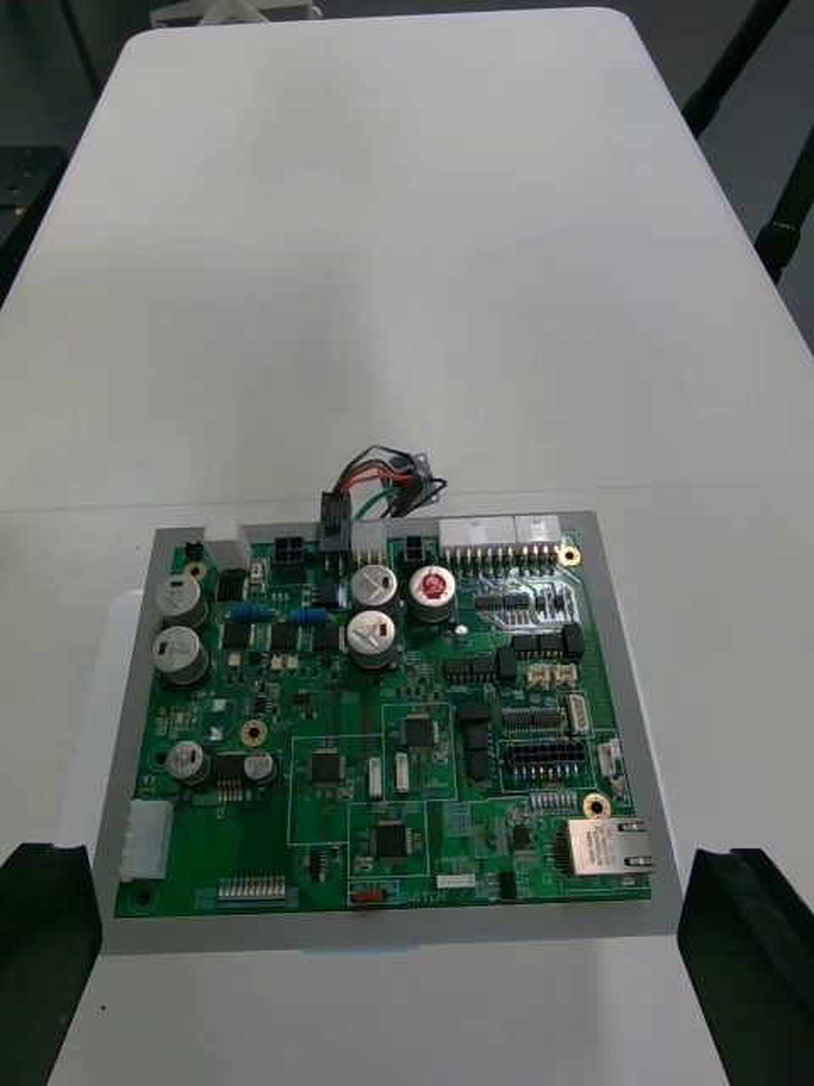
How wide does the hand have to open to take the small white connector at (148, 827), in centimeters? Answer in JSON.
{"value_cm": 1.3}
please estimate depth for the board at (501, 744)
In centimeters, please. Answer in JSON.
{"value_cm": 23.5}
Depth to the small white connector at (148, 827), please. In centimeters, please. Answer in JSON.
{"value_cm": 21.6}
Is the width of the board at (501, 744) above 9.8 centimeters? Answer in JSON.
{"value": true}
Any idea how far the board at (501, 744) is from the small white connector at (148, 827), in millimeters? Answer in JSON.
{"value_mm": 121}
